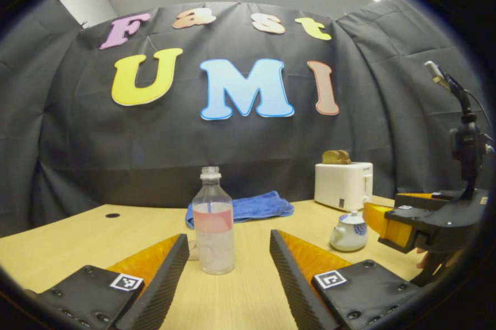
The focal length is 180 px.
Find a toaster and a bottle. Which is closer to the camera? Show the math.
Toaster: pixel (344, 180), depth ~ 46.6 cm
Bottle: pixel (212, 206), depth ~ 24.1 cm
Compare the depths: 24.1 < 46.6
Closer: bottle
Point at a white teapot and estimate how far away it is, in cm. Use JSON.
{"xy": [349, 236], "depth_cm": 24.8}
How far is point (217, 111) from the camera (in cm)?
68.1
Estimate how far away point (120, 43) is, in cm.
69.1
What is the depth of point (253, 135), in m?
0.68
